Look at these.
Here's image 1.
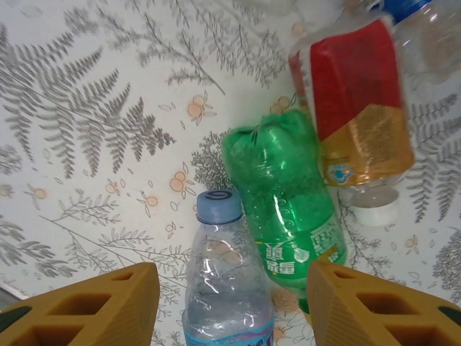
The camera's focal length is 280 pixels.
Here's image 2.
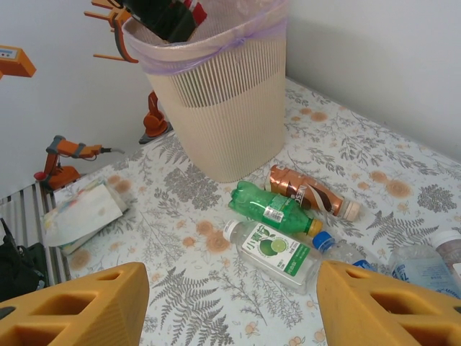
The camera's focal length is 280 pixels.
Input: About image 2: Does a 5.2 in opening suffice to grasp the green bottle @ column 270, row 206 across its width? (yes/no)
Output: Yes
